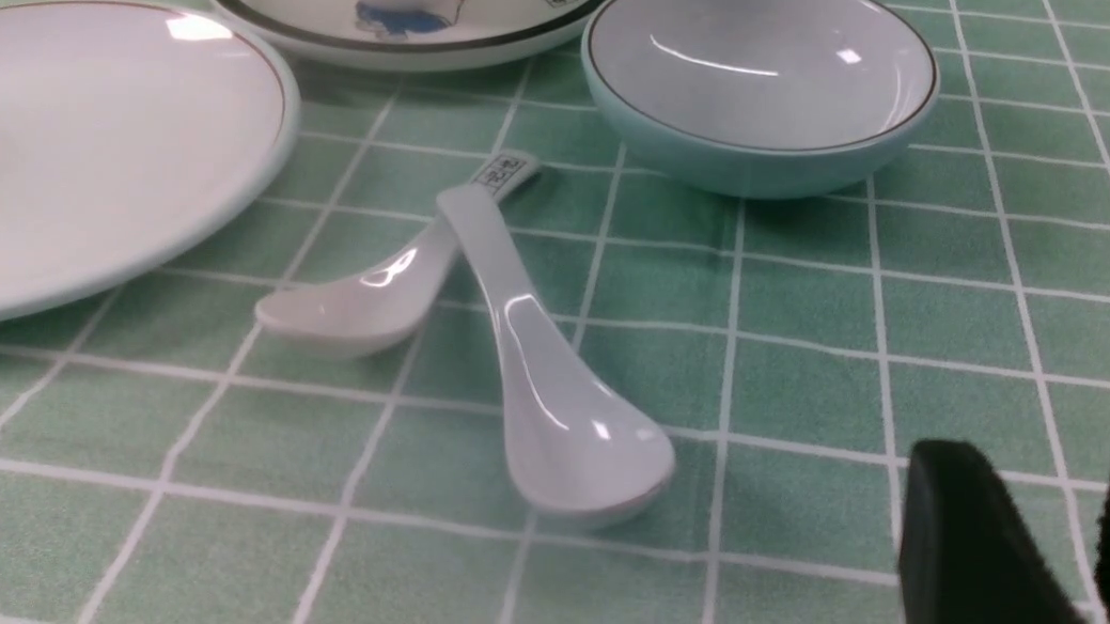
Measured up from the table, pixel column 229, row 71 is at 15 millimetres.
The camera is 223 millimetres above the table.
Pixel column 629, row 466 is 23 millimetres above the table.
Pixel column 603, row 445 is 17 millimetres above the table.
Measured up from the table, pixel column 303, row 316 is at 21 millimetres.
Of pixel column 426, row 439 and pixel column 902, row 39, pixel column 902, row 39 is higher.
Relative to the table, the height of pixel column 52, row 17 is 19 millimetres.
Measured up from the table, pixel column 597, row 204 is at 0 millimetres.
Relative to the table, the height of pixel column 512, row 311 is 17 millimetres.
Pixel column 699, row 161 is 35 millimetres above the table.
